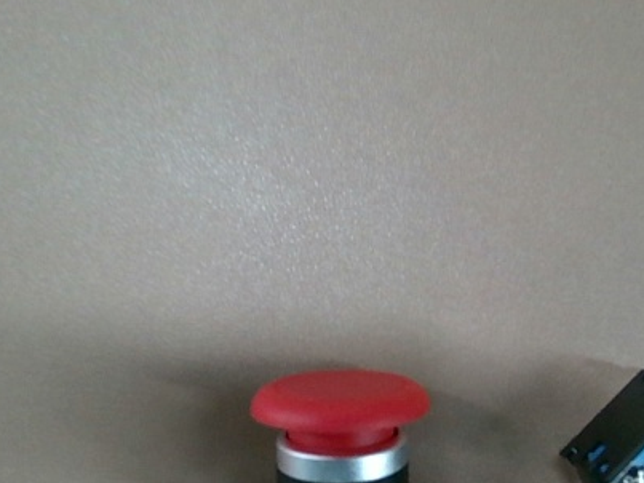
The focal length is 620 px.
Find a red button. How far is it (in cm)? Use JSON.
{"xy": [350, 411], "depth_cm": 12.6}
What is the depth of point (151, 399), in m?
0.149
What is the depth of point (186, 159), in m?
0.148
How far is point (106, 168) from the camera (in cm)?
14.6
